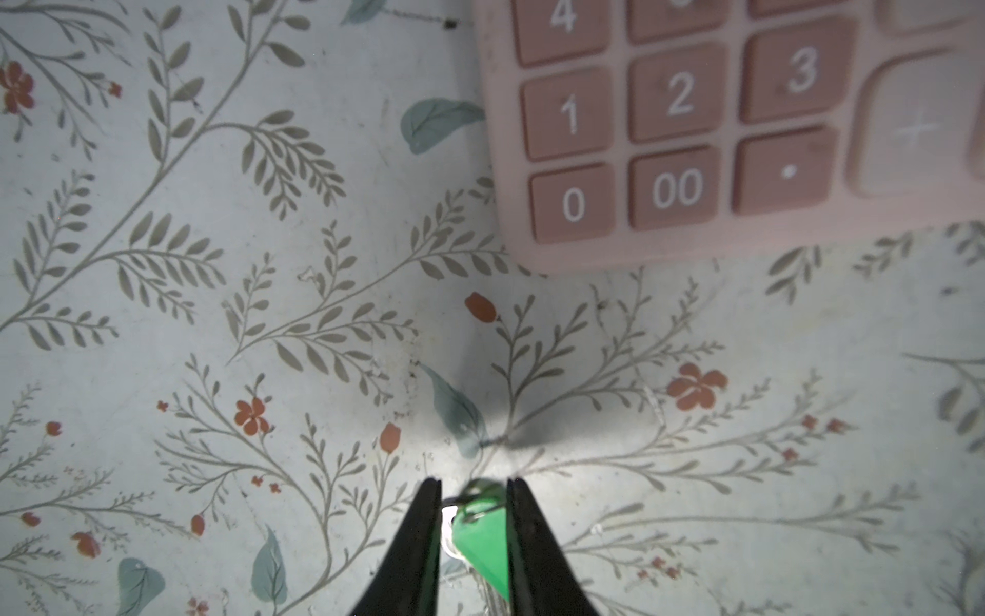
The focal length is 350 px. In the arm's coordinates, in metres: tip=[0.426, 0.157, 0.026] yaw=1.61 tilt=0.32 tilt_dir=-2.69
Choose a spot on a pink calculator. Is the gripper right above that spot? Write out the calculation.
Pink calculator: at (695, 127)
Where the gripper would land: (477, 461)
Error right in the picture ≈ 0.047 m
Error up in the picture ≈ 0.086 m
Picture right, in the arm's axes = (cos(yaw), sin(yaw)) = (cos(1.61), sin(1.61)) = (-0.039, 0.999)
Picture up, in the arm's axes = (-sin(yaw), cos(yaw)) = (-0.999, -0.039)
Move = error right × picture right + error up × picture up = 0.047 × (-0.039, 0.999) + 0.086 × (-0.999, -0.039) = (-0.088, 0.044) m
Target = tip + move = (0.426, 0.157) + (-0.088, 0.044) = (0.338, 0.201) m
Length of the move = √((-0.088)² + 0.044²) = 0.098 m
Lined up (within 0.02 m)? 0.098 ≥ 0.02, so no
